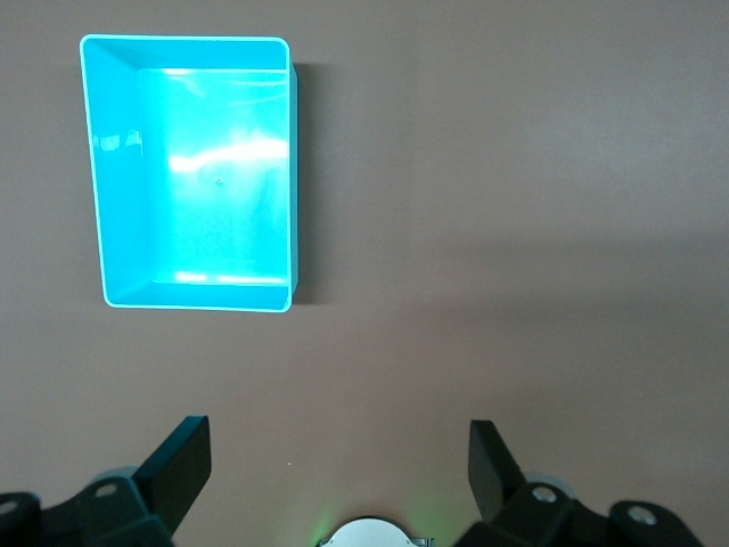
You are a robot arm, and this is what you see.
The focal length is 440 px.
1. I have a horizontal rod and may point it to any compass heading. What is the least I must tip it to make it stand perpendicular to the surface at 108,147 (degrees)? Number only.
2
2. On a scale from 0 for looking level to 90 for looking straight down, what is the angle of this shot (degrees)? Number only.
79
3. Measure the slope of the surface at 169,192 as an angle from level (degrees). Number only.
0
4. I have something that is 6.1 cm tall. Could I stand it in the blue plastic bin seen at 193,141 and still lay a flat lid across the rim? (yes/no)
Yes.
